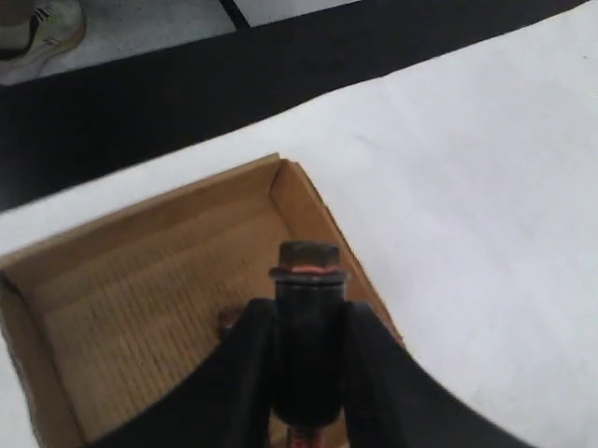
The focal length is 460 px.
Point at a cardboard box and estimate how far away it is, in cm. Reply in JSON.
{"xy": [110, 303], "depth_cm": 24.8}
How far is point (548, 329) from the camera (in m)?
0.339
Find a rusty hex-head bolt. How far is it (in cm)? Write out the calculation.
Position in the image: (297, 256)
Opposite edges: (279, 256), (339, 256)
Apparent span = 339 - 279 = 60 px
Actual span: about 1.5 cm
Distance from the camera = focal length * actual span / apparent span = 460 * 1.5 / 60 = 11.5 cm
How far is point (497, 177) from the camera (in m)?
0.380
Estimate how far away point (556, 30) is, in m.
0.487
